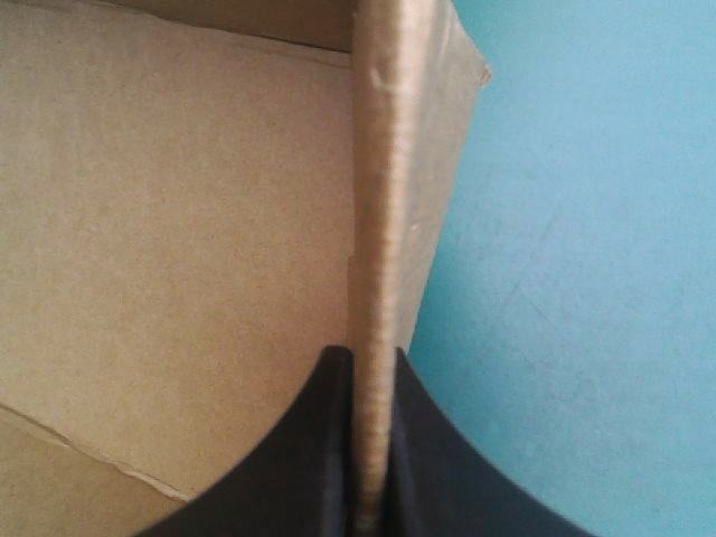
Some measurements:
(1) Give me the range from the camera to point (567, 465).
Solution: 307 millimetres.
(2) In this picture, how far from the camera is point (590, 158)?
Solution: 330 millimetres.
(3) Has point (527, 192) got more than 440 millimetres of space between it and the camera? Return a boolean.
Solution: False
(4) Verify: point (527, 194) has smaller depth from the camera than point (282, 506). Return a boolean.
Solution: False
